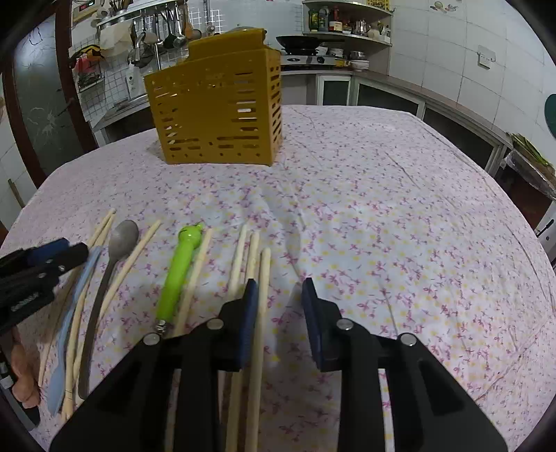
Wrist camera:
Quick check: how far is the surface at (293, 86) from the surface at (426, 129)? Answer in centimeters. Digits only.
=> 97.3
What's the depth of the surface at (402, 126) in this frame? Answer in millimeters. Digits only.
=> 334
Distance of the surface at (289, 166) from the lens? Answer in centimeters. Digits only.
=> 23.0
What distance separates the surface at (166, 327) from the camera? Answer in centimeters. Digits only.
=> 11.1
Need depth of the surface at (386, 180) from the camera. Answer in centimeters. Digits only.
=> 20.9
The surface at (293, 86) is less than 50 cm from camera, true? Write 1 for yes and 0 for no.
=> 0
